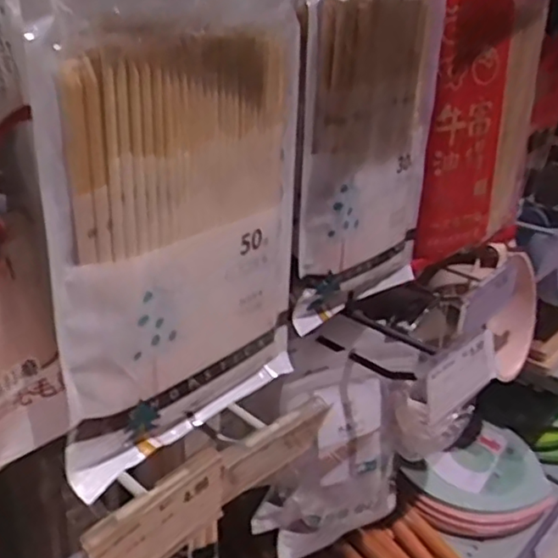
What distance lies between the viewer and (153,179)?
0.924 feet

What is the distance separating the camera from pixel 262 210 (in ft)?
1.159

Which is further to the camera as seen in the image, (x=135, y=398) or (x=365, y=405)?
(x=365, y=405)

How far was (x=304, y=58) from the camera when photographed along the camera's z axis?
358 mm

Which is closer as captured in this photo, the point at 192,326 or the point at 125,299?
the point at 125,299

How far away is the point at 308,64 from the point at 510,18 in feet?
0.703

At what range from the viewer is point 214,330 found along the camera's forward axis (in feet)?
1.173

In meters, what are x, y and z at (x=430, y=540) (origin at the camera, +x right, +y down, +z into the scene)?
(0.215, 0.372, 0.922)

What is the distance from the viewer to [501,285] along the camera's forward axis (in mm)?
562

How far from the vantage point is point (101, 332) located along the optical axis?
294 millimetres

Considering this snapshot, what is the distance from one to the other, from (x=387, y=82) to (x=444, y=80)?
0.085 metres

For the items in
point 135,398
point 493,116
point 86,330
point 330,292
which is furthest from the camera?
point 493,116

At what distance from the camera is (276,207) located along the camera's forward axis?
37.2cm

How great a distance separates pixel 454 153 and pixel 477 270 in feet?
0.726

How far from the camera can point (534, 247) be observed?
724 millimetres

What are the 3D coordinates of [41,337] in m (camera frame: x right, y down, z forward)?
(-0.119, 0.030, 0.303)

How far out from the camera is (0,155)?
0.256 m

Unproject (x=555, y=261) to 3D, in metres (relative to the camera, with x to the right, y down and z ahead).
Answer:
(0.323, -0.022, 0.742)

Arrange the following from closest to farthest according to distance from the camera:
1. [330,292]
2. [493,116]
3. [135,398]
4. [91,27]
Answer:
1. [91,27]
2. [135,398]
3. [330,292]
4. [493,116]

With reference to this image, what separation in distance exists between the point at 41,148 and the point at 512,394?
110.7 centimetres

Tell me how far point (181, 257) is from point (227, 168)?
0.053 m

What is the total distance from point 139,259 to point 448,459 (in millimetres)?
853

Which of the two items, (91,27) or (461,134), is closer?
(91,27)
